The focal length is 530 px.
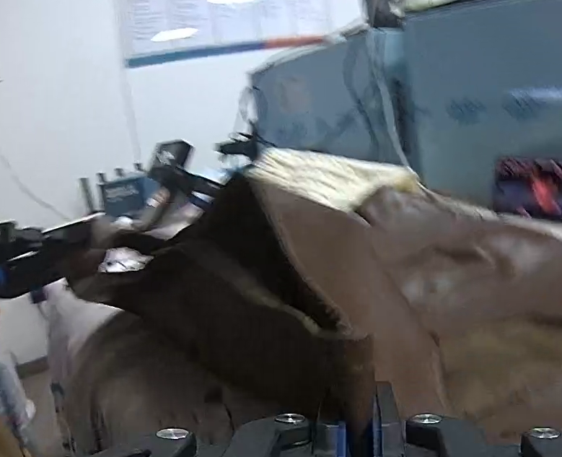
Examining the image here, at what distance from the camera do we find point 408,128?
0.80 metres

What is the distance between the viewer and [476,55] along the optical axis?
629 millimetres

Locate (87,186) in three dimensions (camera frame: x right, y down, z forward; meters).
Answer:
(-0.865, -0.193, 2.296)

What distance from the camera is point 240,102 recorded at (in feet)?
8.69

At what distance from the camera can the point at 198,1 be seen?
247.3 cm

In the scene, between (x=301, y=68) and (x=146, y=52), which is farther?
(x=146, y=52)

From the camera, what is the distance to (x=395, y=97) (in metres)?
0.80

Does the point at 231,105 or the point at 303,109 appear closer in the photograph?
the point at 303,109

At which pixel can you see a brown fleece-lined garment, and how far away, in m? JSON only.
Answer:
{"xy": [443, 276], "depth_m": 0.413}

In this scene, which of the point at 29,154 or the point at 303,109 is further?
the point at 29,154

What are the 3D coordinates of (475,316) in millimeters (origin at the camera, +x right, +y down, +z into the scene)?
(126, 57, 332)

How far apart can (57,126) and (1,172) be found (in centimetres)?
32.0

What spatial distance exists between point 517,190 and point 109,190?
879 millimetres

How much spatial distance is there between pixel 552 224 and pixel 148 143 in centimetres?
213.6

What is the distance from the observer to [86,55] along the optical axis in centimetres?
224.5

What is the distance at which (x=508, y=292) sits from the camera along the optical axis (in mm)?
355

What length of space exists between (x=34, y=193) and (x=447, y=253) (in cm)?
213.5

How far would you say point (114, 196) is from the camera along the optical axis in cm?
116.9
